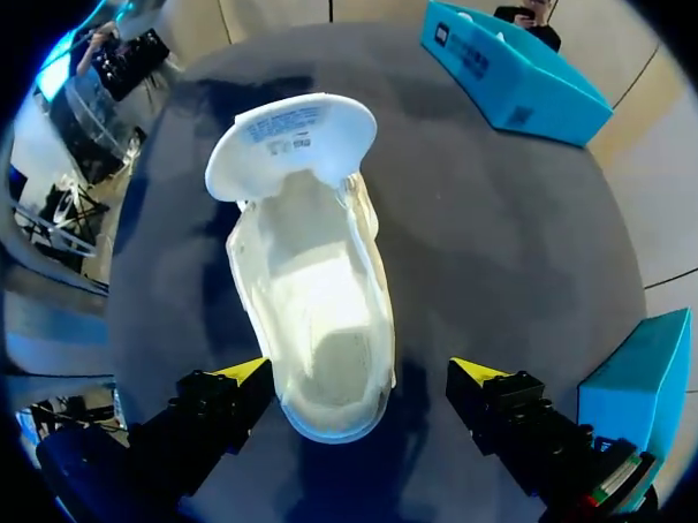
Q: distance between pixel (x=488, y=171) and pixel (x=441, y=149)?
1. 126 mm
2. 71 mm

2.

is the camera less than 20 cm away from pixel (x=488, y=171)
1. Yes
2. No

2.

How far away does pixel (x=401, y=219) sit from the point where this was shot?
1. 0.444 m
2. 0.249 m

2.

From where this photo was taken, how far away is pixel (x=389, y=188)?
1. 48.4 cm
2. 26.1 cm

2.

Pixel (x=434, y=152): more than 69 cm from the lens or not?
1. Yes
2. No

2.

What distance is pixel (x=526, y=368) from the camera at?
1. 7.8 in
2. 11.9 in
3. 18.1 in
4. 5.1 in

1.

